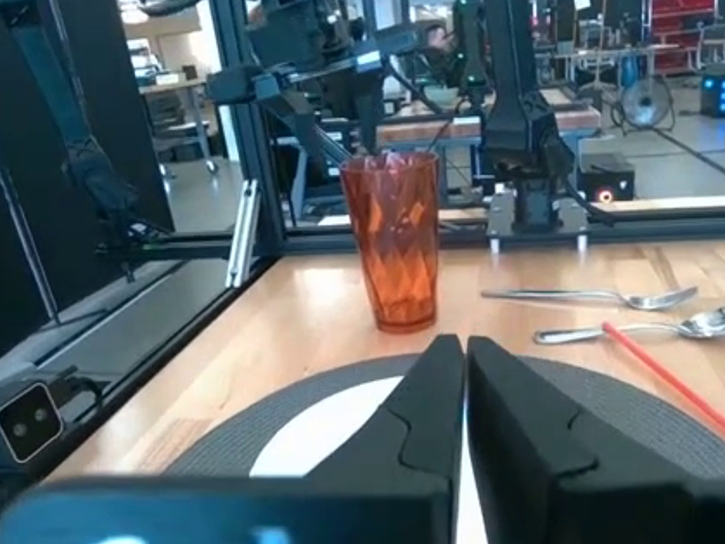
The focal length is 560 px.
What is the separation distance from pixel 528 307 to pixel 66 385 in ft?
1.178

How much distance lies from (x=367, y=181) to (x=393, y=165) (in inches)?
1.66

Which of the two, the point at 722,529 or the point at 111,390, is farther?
the point at 111,390

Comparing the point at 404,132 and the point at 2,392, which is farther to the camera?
the point at 404,132

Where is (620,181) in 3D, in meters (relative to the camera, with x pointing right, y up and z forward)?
(0.926, 0.327, 1.944)

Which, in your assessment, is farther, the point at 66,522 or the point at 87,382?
the point at 87,382

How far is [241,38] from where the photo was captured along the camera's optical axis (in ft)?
1.903

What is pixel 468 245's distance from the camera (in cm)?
64.4

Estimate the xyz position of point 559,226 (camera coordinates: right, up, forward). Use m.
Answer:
(0.224, 0.052, 0.622)

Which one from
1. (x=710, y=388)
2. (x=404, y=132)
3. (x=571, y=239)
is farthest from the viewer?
(x=404, y=132)

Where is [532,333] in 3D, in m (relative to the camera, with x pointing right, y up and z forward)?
(0.138, -0.050, 0.446)

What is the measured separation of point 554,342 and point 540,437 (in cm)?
38.7

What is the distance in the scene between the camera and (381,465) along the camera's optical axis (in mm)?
60

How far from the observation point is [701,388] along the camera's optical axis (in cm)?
36.1

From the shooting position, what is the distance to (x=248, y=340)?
19.91 inches

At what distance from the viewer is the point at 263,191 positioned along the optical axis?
653 mm

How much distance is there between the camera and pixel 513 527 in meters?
0.076

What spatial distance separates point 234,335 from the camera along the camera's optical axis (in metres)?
0.521

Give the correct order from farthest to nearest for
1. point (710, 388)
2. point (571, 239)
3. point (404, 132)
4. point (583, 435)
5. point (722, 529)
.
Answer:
1. point (404, 132)
2. point (571, 239)
3. point (710, 388)
4. point (583, 435)
5. point (722, 529)

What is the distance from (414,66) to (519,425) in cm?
46.8

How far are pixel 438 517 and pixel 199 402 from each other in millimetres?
413

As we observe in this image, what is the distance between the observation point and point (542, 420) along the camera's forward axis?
70 millimetres

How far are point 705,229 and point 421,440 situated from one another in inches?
24.65
